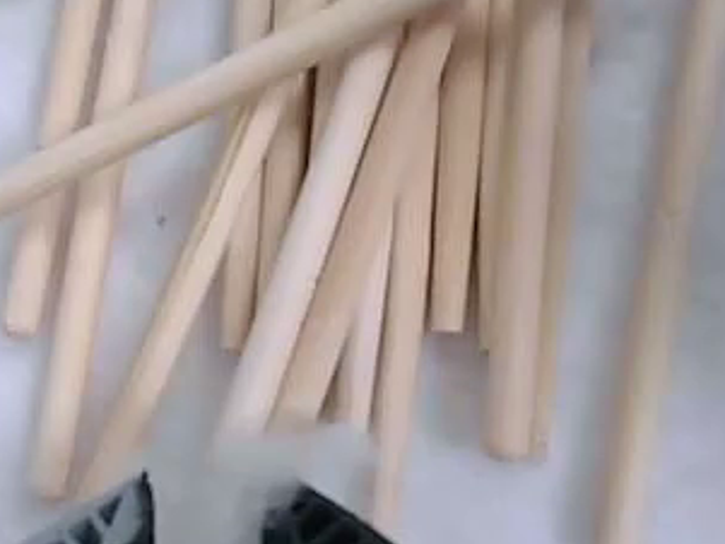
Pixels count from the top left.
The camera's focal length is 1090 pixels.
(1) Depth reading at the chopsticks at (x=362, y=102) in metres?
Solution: 0.14 meters.
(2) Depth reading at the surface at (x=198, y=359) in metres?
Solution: 0.15 meters.
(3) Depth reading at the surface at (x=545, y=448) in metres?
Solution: 0.14 meters.
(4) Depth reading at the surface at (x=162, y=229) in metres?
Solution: 0.15 meters.
